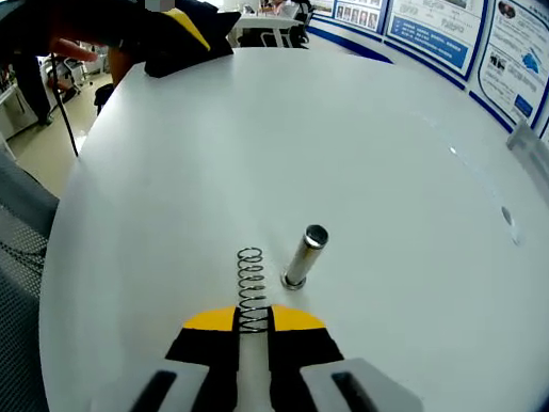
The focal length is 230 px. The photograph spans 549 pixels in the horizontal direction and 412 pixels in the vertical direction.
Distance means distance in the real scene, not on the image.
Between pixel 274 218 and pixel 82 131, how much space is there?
7.826ft

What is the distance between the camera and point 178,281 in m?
0.13

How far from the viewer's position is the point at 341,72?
0.46 m

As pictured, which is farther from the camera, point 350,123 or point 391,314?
point 350,123

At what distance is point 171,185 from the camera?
0.18m

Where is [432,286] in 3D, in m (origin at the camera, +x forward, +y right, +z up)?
(0.147, 0.135, -0.068)

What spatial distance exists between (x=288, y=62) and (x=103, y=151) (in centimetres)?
43.7

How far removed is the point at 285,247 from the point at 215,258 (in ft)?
0.16

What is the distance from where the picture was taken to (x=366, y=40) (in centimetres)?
215.9

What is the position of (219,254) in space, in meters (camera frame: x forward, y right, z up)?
(0.151, -0.038, -0.034)

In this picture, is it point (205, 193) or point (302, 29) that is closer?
point (205, 193)

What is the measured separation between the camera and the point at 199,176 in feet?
0.64

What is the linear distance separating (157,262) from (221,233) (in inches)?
2.05

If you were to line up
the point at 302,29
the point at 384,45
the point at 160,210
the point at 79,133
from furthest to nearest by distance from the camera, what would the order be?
the point at 384,45, the point at 302,29, the point at 79,133, the point at 160,210

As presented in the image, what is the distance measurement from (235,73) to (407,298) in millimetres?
440

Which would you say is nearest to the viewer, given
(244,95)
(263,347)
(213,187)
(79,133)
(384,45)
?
(263,347)

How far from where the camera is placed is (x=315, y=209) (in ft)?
0.60

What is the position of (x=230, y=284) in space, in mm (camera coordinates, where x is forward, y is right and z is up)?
(139, -28, -51)

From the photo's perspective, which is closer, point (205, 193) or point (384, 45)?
point (205, 193)

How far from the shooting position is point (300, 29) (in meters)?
1.74

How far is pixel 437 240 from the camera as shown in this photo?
0.18 m

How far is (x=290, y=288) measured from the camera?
0.463ft

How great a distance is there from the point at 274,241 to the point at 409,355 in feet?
0.45
